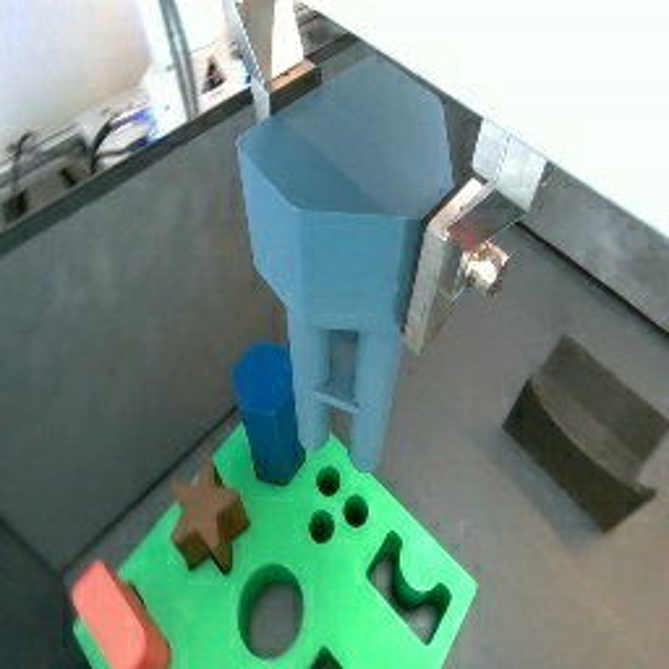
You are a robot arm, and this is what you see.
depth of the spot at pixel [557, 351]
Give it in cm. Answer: 46.0
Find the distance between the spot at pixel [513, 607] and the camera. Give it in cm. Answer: 36.5
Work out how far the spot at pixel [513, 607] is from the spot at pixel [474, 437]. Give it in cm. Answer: 12.7
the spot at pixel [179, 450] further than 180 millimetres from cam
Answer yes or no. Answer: yes
